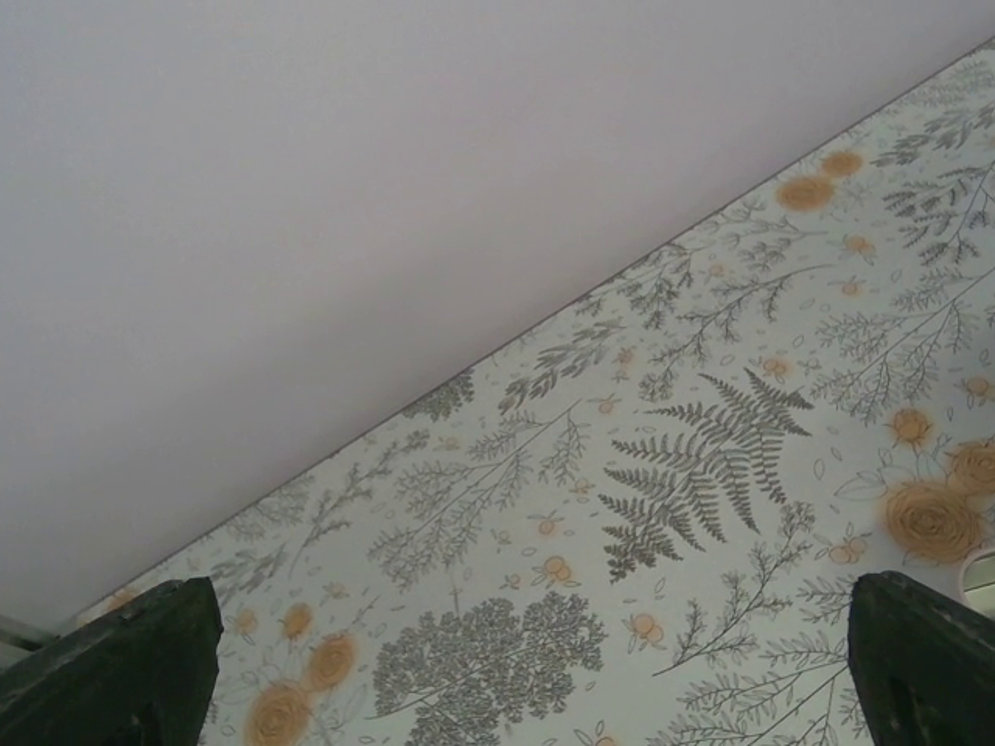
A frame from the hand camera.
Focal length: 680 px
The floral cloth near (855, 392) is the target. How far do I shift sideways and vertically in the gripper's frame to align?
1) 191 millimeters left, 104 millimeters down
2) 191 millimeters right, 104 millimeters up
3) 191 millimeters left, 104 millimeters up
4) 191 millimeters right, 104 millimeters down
4) 191 millimeters right, 104 millimeters down
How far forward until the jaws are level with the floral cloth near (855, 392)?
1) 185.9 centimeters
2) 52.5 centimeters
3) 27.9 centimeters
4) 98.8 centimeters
3) 27.9 centimeters
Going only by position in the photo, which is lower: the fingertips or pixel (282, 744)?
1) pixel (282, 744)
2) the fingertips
1) pixel (282, 744)
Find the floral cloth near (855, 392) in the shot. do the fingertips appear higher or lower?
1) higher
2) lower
2) lower
